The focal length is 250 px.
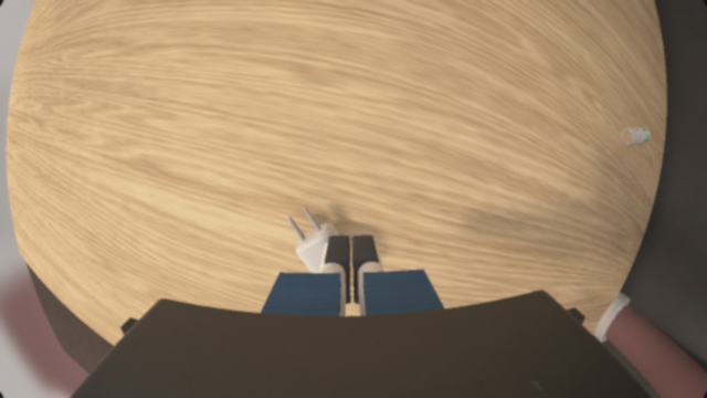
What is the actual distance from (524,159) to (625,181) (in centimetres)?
19.8

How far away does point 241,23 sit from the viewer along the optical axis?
5.39 inches

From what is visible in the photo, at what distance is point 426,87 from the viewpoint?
153 millimetres

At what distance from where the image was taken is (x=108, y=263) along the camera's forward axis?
180 mm

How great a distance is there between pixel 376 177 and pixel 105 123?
258 mm

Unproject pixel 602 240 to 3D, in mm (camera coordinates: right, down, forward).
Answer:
(299, 50, 191)

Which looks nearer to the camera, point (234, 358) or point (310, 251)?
point (234, 358)

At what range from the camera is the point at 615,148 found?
0.165 m

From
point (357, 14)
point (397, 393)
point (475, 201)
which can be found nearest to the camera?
point (397, 393)

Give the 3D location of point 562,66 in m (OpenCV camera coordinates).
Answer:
(0.189, -0.119, 0.146)

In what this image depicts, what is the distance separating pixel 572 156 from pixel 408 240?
17.7 centimetres

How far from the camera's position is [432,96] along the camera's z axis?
155 mm

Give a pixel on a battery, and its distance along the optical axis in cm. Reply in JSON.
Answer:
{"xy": [628, 136], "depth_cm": 15.1}

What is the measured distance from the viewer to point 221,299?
0.618 ft

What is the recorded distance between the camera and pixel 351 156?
163 millimetres

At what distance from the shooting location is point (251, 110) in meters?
0.153

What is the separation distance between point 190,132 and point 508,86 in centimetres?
24.3

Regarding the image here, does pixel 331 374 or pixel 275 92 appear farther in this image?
pixel 275 92

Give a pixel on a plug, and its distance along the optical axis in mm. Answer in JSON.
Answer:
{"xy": [313, 242], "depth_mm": 149}
